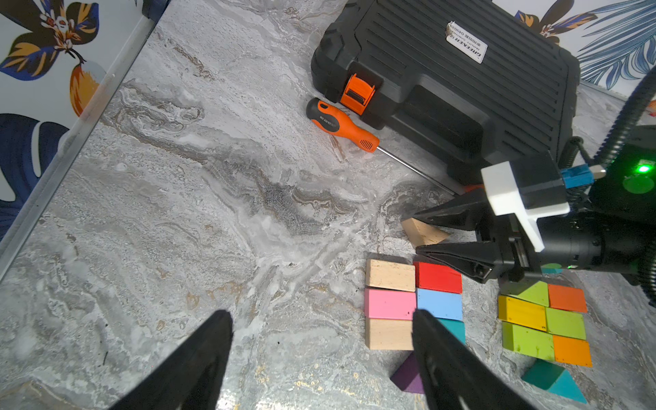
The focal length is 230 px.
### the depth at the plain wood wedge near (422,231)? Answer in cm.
29.2 cm

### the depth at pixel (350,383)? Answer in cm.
25.3 cm

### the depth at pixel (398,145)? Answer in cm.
35.0 cm

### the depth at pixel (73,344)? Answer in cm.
21.9 cm

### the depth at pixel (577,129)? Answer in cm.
43.9 cm

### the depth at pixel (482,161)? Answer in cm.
29.0 cm

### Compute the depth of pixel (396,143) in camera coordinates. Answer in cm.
35.1 cm

